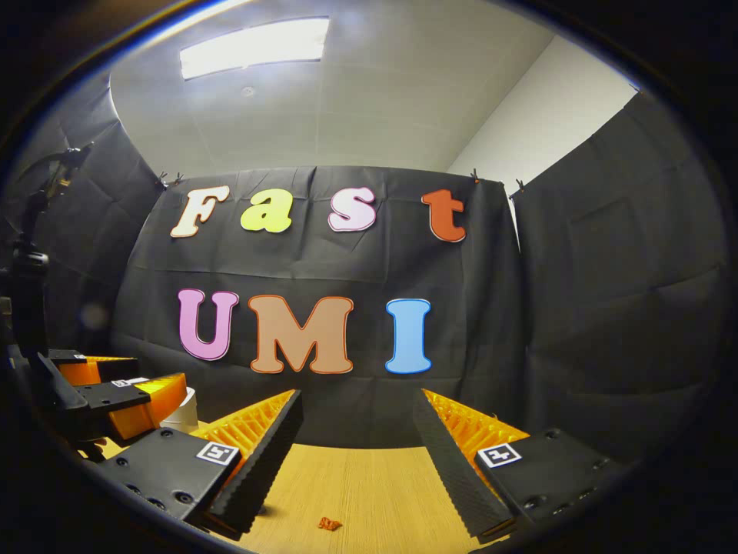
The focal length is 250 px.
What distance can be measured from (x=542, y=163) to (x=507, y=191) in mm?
343

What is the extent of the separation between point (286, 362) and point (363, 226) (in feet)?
2.002

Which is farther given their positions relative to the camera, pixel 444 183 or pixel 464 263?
pixel 444 183

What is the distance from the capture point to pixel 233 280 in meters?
0.824

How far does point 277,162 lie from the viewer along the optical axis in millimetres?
2468

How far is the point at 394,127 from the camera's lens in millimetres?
2094

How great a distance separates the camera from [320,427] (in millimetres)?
688

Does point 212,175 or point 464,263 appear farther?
point 212,175

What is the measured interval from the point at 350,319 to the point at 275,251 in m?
0.393

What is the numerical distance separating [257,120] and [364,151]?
119.3 centimetres

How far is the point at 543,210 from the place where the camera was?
91.3 centimetres

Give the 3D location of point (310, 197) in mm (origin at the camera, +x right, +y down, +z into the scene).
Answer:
(-246, -393, 1023)

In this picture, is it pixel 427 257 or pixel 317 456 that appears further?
pixel 427 257

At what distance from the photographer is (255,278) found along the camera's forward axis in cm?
83.0

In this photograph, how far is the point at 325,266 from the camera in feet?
2.818

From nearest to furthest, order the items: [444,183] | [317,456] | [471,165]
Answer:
[317,456] → [444,183] → [471,165]

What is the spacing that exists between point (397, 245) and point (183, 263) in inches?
34.62

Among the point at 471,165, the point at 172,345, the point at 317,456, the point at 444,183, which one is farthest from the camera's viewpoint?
the point at 471,165

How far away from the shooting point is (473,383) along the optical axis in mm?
758

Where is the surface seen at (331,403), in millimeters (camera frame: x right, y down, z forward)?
(-117, 458, 715)

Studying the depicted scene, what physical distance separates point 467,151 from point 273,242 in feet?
7.402

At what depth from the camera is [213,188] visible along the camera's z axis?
1.050 m

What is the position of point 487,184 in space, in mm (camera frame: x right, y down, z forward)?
(612, -555, 1132)
